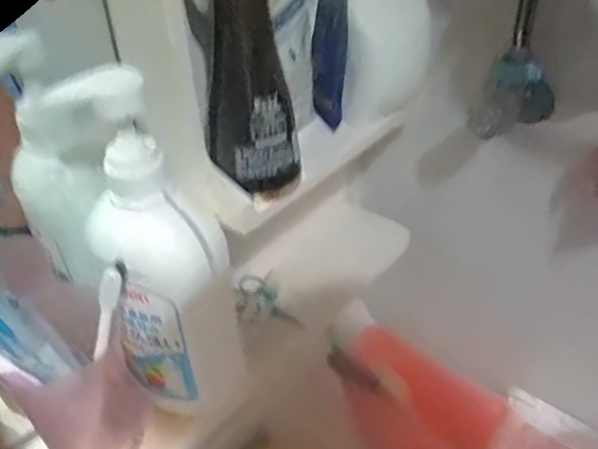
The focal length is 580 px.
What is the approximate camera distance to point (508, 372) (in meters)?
0.683

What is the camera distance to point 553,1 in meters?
0.403

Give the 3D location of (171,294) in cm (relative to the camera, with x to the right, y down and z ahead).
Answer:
(-7.7, 4.3, 35.4)

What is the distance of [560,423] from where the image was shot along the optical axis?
1.919 ft

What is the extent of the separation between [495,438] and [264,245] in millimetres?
313

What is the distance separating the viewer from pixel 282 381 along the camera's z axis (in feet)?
2.165

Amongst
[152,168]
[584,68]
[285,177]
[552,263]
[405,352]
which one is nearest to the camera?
[152,168]

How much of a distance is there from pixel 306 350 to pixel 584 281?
295mm

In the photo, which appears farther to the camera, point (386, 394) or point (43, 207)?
point (386, 394)

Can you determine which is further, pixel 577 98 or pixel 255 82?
pixel 577 98

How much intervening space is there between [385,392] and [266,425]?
141 millimetres

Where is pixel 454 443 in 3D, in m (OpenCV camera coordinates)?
(0.165, 0.231, 0.617)

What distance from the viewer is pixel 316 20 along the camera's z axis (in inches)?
17.08

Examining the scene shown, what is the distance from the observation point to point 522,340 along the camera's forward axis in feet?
2.146

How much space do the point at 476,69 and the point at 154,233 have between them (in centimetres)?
35.3

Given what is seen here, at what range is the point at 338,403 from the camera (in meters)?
0.656

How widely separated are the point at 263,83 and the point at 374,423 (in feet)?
1.400

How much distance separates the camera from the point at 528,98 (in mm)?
497

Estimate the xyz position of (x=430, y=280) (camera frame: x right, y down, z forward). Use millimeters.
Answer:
(159, 68, 706)

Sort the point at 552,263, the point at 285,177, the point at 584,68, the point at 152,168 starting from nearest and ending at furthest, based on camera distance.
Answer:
the point at 152,168, the point at 285,177, the point at 584,68, the point at 552,263

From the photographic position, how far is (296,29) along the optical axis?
1.337 feet

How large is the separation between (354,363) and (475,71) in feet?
1.059
